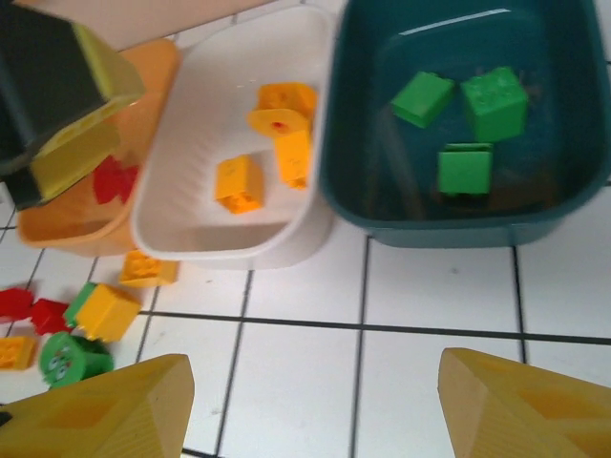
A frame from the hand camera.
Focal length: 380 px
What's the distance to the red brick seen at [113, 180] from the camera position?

about 41.9 centimeters

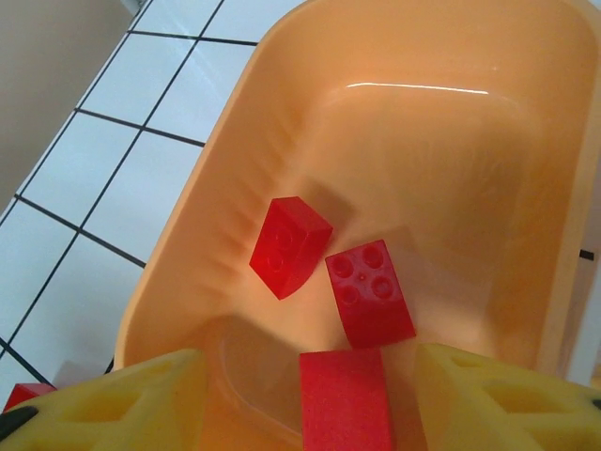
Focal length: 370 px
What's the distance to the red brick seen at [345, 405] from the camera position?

about 15.2 centimeters

